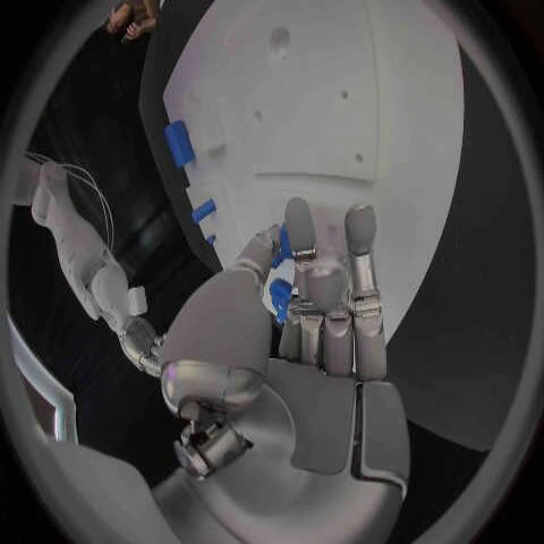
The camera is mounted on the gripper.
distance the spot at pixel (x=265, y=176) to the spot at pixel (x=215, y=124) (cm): 8.0
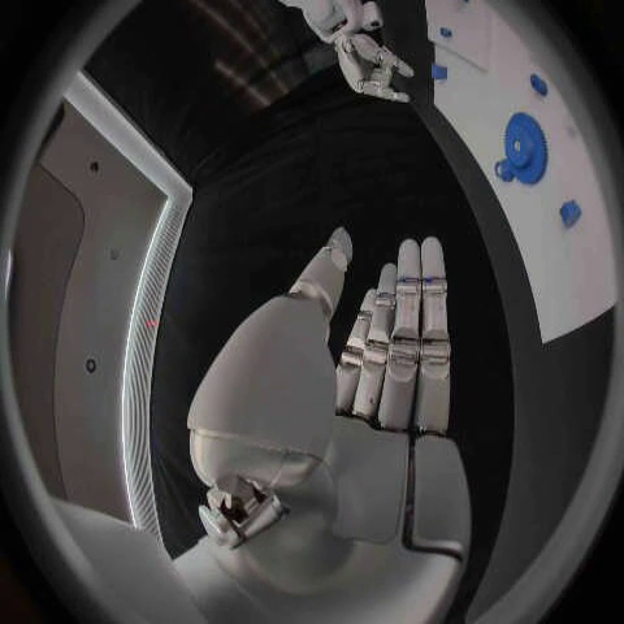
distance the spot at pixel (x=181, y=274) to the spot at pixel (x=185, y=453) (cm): 85.5
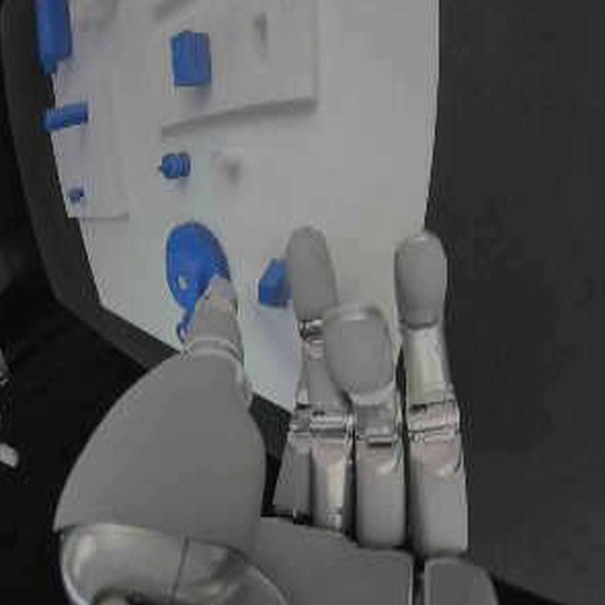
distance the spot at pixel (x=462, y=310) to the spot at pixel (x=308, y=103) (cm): 10.6
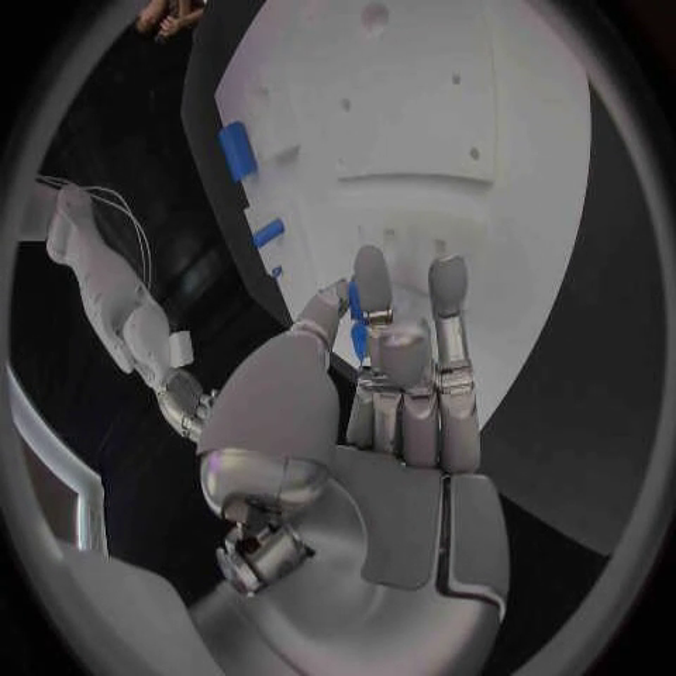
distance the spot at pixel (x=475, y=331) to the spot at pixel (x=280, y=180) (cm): 22.5
